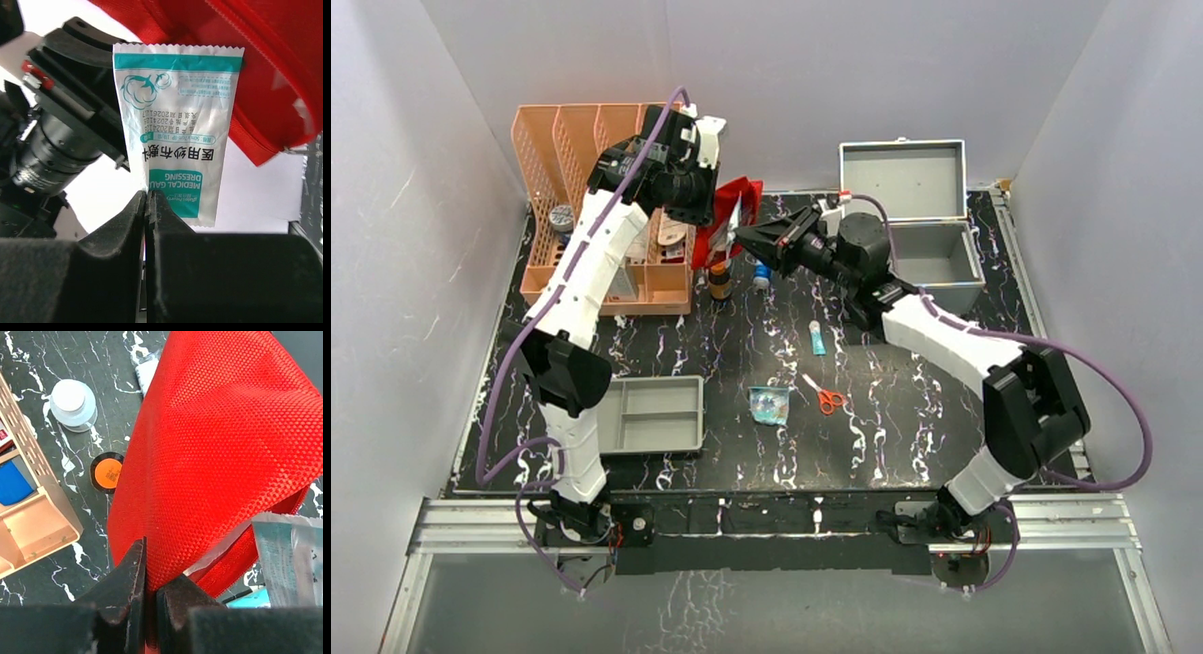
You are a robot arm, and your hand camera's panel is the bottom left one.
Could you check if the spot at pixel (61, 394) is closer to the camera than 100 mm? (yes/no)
No.

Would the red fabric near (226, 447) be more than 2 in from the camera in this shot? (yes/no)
Yes.

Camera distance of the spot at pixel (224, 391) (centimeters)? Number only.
11.5

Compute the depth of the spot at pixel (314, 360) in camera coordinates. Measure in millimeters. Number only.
359

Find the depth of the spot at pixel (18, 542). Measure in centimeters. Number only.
39.2

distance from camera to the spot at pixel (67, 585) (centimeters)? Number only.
40.6

